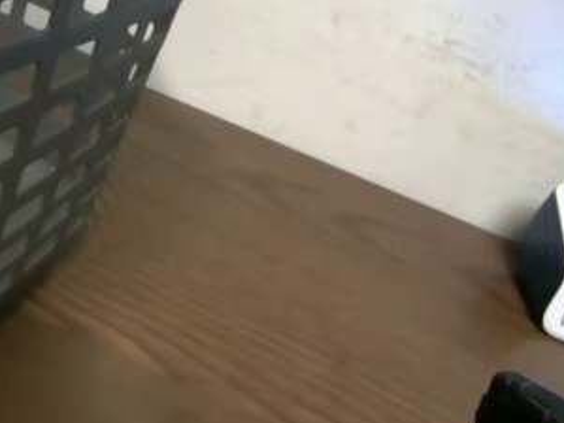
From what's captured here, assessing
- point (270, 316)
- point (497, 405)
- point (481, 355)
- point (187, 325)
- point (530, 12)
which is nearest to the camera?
point (497, 405)

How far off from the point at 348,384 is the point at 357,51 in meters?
0.322

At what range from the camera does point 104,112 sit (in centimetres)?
25.5

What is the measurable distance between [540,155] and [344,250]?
22.8 cm

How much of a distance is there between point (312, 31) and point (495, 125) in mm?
189

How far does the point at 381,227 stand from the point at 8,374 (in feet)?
1.191

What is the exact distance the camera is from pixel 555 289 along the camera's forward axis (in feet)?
1.657

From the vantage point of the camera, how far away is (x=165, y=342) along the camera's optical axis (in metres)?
0.340

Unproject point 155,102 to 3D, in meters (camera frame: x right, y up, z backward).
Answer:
(-0.125, 0.107, -0.590)

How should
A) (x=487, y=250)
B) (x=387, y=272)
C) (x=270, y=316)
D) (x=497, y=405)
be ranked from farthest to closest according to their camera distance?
(x=487, y=250)
(x=387, y=272)
(x=270, y=316)
(x=497, y=405)

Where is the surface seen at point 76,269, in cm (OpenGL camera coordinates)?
(-12.4, -3.5, -35.6)

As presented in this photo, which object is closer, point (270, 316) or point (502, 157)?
point (270, 316)

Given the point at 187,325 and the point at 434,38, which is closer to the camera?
the point at 187,325

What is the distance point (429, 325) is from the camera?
0.467 metres

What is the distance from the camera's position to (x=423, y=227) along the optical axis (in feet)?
1.954

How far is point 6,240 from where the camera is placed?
22.8cm

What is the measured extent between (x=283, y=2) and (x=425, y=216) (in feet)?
0.797

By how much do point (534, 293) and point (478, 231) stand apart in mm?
109

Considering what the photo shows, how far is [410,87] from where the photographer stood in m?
0.588

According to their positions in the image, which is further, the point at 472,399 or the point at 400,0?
the point at 400,0

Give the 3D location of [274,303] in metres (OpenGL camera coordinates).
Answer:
(-0.007, -0.060, -0.410)

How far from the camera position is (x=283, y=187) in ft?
1.808

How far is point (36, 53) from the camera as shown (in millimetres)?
171
